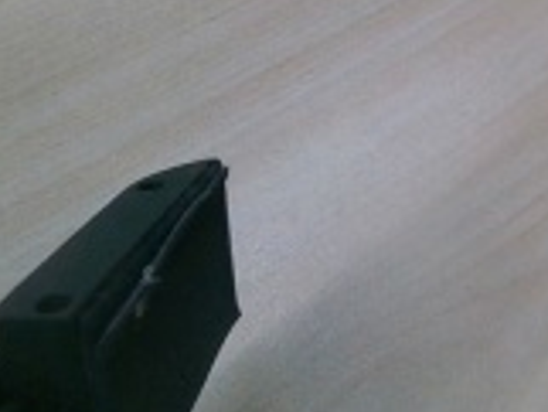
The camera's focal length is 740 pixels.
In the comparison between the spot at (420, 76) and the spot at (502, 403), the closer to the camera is the spot at (502, 403).
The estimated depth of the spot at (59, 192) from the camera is 6 inches.
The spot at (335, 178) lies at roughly 6 inches from the camera.
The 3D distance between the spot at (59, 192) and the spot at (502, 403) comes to 4 inches.
